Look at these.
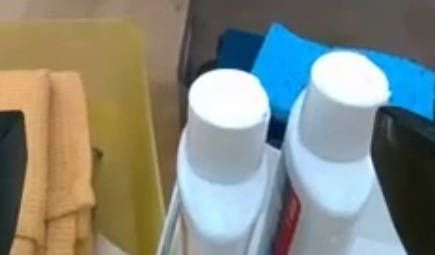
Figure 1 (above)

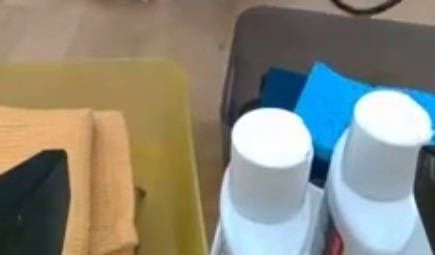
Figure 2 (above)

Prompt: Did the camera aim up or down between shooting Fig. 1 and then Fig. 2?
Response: up

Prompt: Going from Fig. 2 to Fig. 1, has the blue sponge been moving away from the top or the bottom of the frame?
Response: the bottom

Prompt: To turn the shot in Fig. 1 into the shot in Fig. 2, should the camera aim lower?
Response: no

